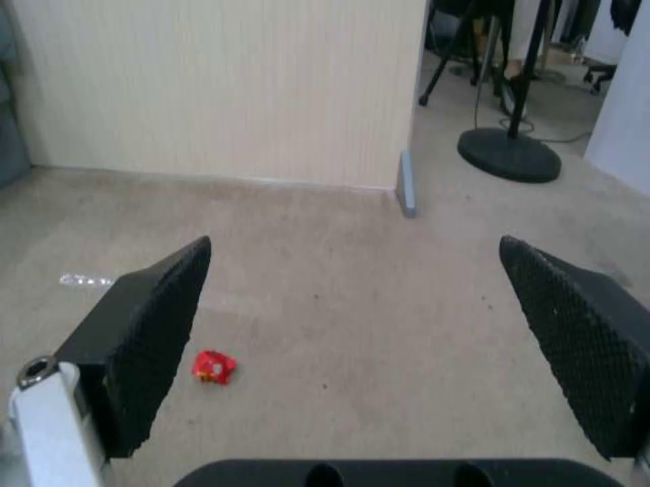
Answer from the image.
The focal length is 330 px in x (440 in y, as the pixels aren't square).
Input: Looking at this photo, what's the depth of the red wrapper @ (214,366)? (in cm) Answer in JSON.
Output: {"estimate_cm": 56.5}
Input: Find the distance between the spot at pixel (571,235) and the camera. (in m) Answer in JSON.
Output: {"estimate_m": 0.962}
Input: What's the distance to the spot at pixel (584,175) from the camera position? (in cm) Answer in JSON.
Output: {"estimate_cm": 129.1}
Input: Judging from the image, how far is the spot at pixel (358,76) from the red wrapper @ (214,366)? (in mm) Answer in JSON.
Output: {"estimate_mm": 708}
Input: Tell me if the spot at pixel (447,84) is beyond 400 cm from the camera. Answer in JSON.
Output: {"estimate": false}
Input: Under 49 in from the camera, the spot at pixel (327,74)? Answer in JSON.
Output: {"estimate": true}
